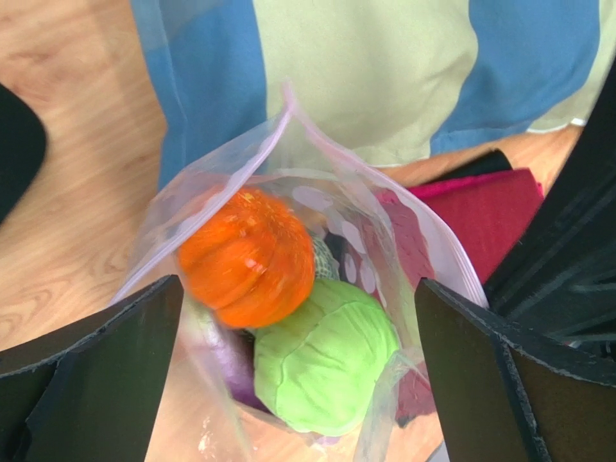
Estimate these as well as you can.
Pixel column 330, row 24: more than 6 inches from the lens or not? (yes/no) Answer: yes
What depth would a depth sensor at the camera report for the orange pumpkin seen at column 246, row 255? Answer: Depth: 8.0 inches.
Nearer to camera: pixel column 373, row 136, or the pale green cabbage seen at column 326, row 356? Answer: The closer one is the pale green cabbage seen at column 326, row 356.
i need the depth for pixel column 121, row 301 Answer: It's 4.5 inches away.
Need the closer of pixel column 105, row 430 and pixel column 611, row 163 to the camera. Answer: That would be pixel column 105, row 430.
